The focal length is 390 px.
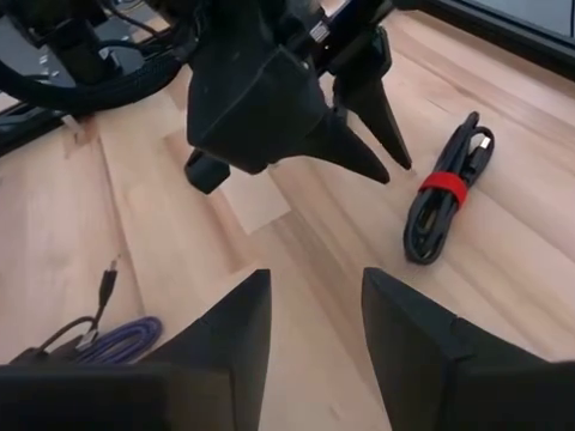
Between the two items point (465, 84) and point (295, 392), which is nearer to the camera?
point (295, 392)

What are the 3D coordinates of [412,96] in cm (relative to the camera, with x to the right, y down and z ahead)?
(11.5, -11.0, 35.8)

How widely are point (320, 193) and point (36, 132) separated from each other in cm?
38.2

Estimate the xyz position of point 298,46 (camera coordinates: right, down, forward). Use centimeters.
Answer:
(0.4, -6.5, 15.0)

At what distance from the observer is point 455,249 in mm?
256

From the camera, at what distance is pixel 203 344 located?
0.207 ft

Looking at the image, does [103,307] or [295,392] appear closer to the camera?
[295,392]

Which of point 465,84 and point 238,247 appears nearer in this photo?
point 238,247

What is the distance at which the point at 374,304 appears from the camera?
94 mm

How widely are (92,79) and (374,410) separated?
474 mm

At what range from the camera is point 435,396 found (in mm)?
66

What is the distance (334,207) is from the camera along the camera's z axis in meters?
0.301

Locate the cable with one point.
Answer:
(445, 198)

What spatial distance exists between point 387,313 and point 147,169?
0.347 m

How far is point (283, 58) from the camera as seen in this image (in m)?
0.134

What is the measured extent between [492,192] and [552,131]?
0.253 ft

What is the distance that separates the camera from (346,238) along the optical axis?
28.1 centimetres

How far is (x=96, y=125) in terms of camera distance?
1.518 feet
